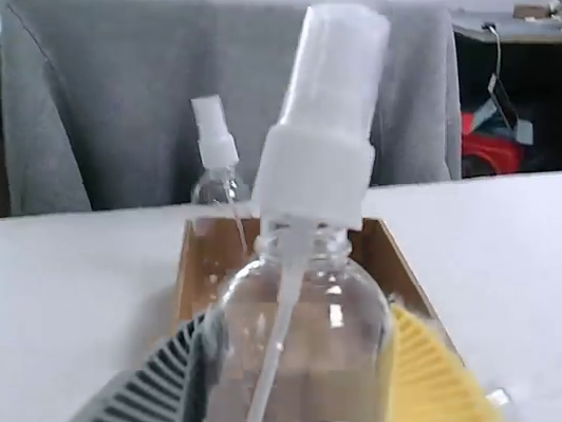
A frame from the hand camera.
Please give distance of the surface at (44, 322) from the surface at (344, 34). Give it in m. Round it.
0.36 meters
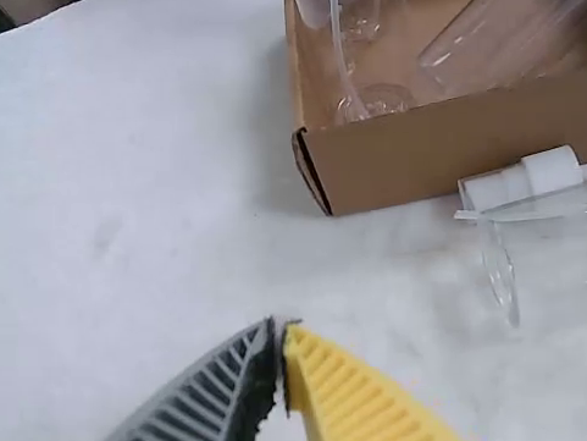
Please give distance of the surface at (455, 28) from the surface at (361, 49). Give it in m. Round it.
0.06 meters
